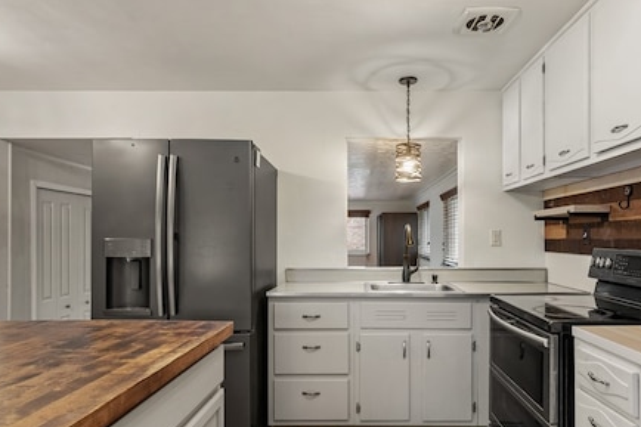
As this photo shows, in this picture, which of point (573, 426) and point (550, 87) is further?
point (550, 87)

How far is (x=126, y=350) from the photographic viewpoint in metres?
1.14

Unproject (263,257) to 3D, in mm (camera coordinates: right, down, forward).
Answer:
(-361, 297, 2859)

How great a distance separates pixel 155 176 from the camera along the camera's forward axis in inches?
101

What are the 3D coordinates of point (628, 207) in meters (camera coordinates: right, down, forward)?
(1.62, -0.03, 2.16)

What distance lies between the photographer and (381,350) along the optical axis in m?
2.66

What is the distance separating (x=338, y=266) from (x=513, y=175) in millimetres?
1416

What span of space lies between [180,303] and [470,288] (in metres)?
1.88

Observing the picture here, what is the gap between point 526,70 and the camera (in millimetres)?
2715

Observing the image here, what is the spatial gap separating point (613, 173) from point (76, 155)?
4.22 meters

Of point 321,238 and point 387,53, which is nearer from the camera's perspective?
point 387,53

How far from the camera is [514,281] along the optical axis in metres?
3.14

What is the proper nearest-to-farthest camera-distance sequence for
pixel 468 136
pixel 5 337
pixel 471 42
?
pixel 5 337 < pixel 471 42 < pixel 468 136

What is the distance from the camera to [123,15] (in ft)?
7.77

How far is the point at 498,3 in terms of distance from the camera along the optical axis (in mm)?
2096

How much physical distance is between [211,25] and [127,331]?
1.72 metres

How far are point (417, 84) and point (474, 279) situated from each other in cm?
151

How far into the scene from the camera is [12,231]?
3.63m

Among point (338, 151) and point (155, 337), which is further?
point (338, 151)

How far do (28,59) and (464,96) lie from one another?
2934 mm

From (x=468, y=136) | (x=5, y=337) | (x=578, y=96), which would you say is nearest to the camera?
(x=5, y=337)

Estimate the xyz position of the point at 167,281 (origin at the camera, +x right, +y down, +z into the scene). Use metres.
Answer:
(-0.85, 0.39, 2.50)

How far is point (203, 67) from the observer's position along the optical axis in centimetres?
298
